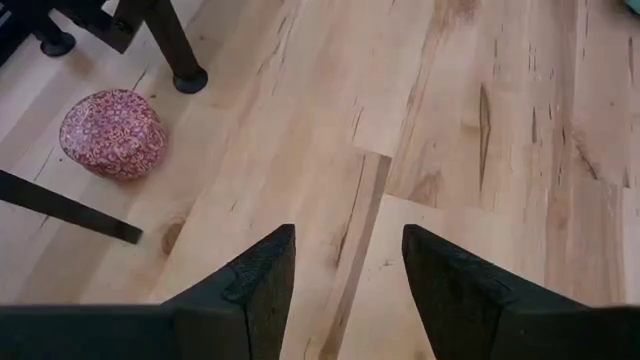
I'd like to know the width of the small round pink patterned tin. In centimetres, please.
=> 6.6
